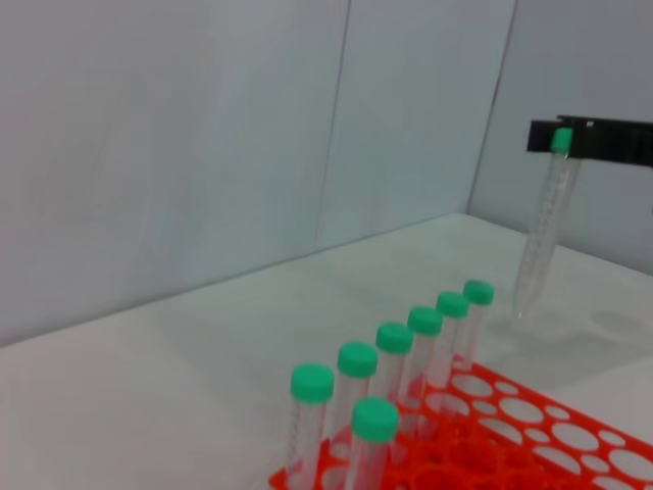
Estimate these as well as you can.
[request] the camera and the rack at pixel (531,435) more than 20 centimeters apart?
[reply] Yes.
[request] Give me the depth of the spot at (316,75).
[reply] 65.6 centimeters.
